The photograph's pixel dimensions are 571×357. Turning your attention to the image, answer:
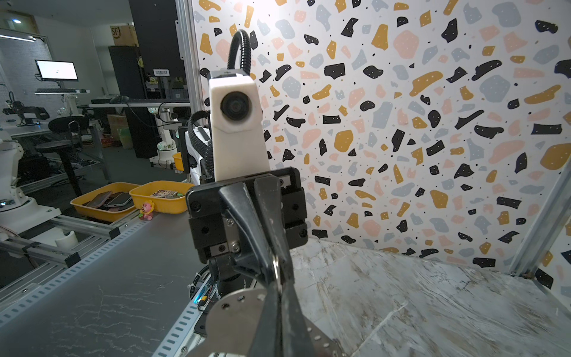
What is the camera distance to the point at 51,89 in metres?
2.40

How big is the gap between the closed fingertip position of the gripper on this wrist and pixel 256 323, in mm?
160

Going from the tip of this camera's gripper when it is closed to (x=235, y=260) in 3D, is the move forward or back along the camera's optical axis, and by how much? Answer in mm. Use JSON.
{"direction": "forward", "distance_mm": 60}

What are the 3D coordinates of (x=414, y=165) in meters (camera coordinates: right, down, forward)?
(0.392, -0.031, 0.588)

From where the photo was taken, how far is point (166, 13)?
2.226 ft

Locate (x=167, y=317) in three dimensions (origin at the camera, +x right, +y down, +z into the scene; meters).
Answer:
(-0.243, 0.284, 0.429)

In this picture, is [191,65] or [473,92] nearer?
[473,92]

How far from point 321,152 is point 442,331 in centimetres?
48.8

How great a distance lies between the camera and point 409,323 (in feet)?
1.41

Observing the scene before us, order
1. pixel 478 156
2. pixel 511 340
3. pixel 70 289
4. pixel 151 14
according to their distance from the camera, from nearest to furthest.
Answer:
pixel 511 340 → pixel 70 289 → pixel 478 156 → pixel 151 14

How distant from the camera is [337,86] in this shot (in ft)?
1.90

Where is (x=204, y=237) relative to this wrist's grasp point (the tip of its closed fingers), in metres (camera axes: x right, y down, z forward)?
(-0.061, -0.004, 0.069)

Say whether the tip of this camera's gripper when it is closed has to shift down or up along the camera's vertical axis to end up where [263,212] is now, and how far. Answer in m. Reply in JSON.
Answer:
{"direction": "up", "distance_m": 0.028}

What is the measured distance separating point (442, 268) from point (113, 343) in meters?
0.80

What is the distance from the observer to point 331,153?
64.2 cm

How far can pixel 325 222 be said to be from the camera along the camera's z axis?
2.361ft

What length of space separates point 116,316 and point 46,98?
3263 mm

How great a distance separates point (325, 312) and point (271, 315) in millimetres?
457

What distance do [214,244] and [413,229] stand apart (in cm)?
68.6

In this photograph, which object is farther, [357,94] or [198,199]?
[357,94]

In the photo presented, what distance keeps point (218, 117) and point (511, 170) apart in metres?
0.76

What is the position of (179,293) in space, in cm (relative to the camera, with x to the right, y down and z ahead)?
(-24.4, 26.3, 48.0)

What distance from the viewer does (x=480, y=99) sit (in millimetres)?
501

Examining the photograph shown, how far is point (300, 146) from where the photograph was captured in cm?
66.2

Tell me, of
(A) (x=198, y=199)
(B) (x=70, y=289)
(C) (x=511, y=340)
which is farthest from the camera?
(B) (x=70, y=289)

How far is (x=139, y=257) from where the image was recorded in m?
0.58
